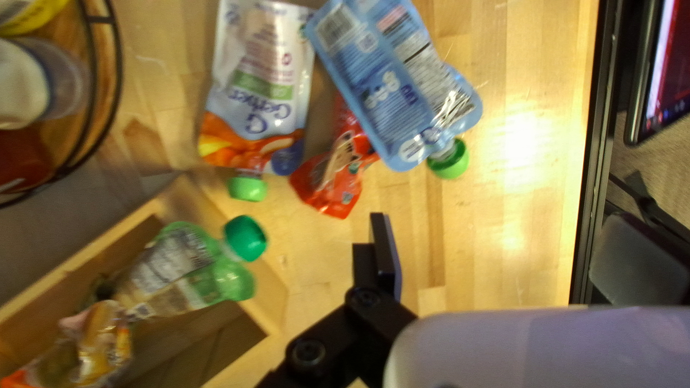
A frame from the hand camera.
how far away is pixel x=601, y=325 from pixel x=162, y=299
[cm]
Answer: 29.3 cm
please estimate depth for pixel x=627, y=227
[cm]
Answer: 13.4 cm
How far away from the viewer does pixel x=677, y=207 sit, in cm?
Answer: 129.9 cm
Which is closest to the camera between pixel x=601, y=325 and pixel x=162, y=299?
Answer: Pixel x=601, y=325
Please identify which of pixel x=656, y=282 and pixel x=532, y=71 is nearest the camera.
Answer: Pixel x=656, y=282
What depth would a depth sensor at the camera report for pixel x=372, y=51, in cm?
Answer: 25.3 cm
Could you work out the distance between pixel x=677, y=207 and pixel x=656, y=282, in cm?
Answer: 158.1 cm
